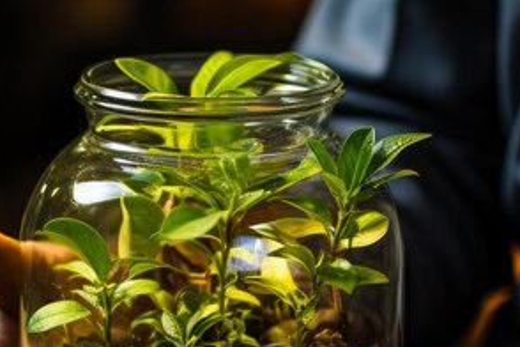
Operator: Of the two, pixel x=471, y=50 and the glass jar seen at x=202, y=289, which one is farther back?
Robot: pixel x=471, y=50
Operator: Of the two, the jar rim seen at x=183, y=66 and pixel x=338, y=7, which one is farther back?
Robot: pixel x=338, y=7
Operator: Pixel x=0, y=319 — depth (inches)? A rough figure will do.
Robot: approx. 29 inches
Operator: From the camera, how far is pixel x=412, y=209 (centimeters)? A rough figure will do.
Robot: approx. 84 centimeters
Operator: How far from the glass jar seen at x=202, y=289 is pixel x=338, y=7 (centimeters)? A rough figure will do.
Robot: approx. 26 centimeters
